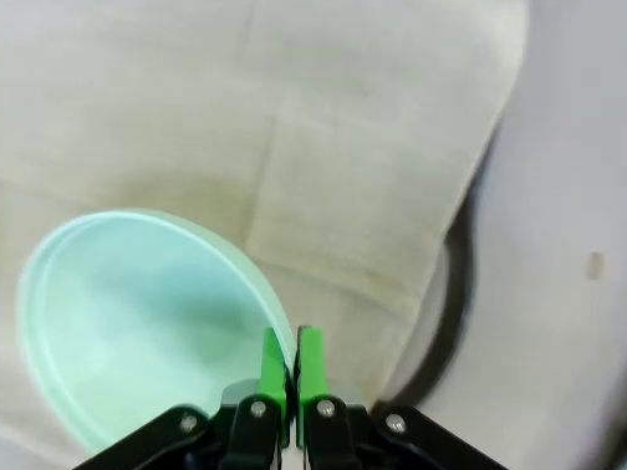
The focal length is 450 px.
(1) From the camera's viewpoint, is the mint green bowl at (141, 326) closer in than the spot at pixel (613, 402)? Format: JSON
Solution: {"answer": true}
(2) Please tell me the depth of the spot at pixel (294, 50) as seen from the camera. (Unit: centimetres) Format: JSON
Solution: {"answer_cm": 19.1}
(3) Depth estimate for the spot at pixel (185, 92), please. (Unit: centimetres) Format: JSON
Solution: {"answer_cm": 19.7}
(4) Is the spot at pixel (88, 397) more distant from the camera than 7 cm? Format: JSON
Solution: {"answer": true}
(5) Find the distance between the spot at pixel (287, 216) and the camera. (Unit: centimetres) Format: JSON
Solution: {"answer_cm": 20.6}
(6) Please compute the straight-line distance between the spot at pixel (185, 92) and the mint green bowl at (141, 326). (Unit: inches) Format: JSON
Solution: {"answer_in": 4.2}
